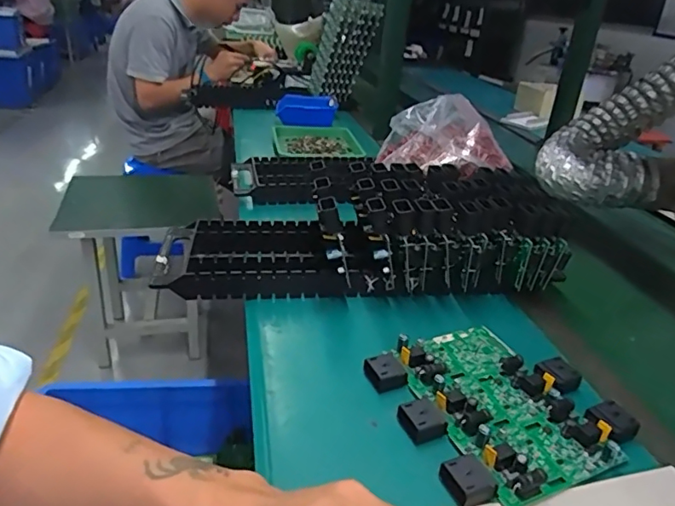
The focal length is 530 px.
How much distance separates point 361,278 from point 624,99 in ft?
1.72

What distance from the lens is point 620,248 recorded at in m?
0.79

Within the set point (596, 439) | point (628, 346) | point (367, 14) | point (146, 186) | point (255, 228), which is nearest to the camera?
point (596, 439)

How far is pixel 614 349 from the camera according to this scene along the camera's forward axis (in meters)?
0.55

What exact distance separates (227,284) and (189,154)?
1.39 meters

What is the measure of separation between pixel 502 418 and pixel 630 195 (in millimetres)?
423

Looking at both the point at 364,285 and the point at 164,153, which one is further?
the point at 164,153

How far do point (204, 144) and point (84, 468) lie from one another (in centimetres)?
160.5

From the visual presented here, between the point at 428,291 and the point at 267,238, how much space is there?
0.669 ft

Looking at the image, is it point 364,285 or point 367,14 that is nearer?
point 364,285

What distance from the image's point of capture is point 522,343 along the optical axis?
1.686ft

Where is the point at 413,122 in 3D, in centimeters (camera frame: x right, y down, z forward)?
(13.5, -23.1, 91.8)

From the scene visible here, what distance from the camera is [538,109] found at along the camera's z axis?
1.57 m

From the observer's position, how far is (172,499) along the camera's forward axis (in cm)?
31.6

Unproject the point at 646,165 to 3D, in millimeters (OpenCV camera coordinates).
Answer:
(429, -121, 706)

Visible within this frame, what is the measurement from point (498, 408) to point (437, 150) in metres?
0.55

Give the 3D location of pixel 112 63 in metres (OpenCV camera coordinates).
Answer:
(-0.694, -0.588, 1.670)

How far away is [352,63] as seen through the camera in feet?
4.54

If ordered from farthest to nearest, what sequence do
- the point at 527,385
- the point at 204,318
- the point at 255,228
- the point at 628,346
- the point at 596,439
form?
the point at 204,318
the point at 255,228
the point at 628,346
the point at 527,385
the point at 596,439

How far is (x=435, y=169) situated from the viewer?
0.65 metres

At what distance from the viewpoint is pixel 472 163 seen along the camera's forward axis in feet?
2.69

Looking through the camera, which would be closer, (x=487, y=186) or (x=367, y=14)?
(x=487, y=186)

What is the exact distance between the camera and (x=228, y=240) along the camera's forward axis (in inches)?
24.92
